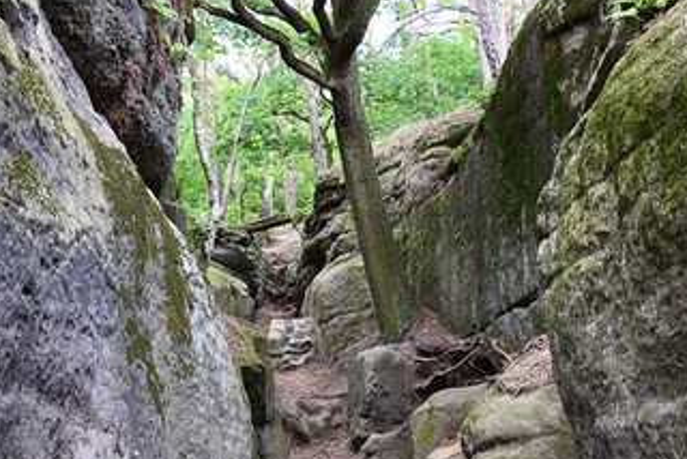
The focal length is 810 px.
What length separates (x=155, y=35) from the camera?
29.7ft

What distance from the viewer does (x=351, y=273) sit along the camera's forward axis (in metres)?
15.4

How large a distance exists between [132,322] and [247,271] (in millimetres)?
13940

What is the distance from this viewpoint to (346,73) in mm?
12180

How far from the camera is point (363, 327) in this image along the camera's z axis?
1451cm

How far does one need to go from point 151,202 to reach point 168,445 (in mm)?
2235

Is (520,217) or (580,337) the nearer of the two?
(580,337)

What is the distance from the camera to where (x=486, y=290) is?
11.2m

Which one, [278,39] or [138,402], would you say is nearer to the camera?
[138,402]

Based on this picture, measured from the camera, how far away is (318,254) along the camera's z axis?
18350 millimetres

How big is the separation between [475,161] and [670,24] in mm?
7255

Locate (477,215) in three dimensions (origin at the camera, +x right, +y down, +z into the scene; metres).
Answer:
(1.97, -0.20, 11.79)

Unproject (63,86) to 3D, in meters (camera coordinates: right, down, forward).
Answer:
(-2.19, -1.12, 6.38)

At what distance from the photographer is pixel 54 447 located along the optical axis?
13.4ft

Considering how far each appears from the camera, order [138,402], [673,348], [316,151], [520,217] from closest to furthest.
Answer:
1. [673,348]
2. [138,402]
3. [520,217]
4. [316,151]

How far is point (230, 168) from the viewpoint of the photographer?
19704mm

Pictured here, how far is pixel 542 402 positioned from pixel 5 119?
4.71 metres

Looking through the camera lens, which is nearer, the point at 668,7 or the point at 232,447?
the point at 668,7

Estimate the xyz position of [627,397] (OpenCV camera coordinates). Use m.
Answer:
(1.66, 0.98, 4.66)

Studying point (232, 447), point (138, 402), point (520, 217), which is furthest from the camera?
point (520, 217)

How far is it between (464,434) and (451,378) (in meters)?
3.61

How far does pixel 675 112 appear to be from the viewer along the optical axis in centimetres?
444

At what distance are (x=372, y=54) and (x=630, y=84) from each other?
63.3ft
